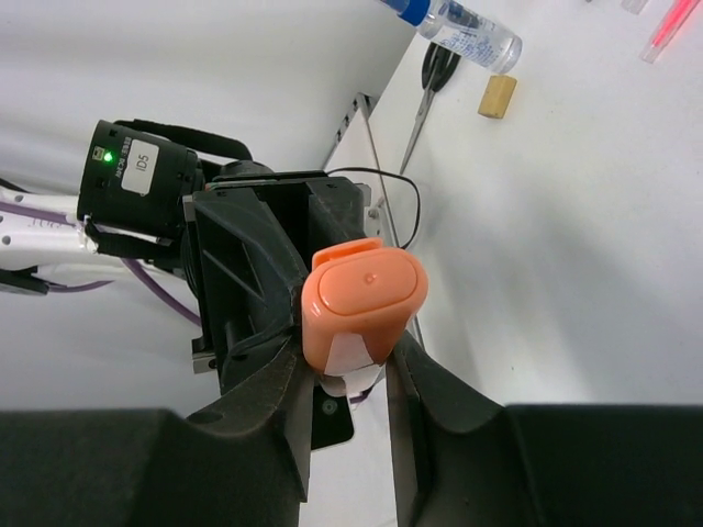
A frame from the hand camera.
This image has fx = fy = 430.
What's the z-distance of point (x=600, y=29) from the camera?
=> 28.3 cm
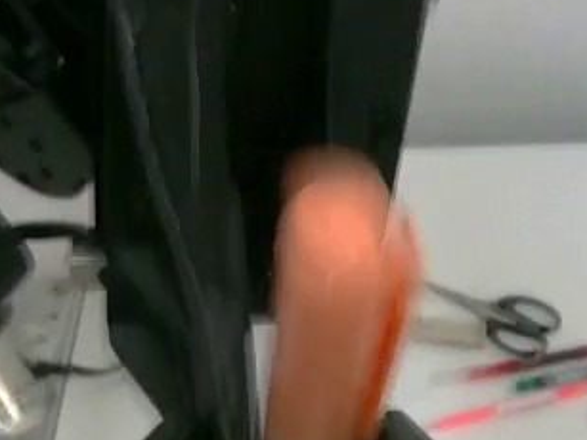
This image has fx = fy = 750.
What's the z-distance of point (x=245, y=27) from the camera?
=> 15.1 cm
